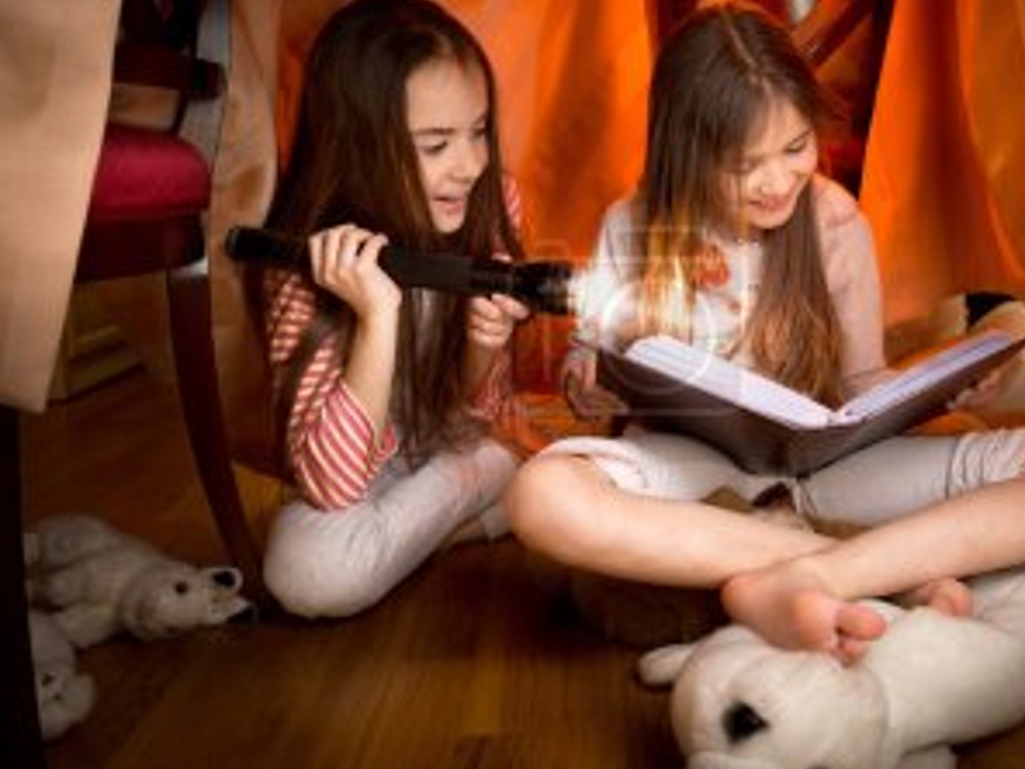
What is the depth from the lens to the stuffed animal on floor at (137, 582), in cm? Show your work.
Opposite edges: (29, 599), (239, 570)
Actual span across the view ~ 17.3 cm
Span in pixels = sqrt((239 - 29)**2 + (599 - 570)**2) = 212 px
Focal length ~ 1090 px
Depth = focal length * actual span / span in pixels = 1090 * 17.3 / 212 = 88.9 cm
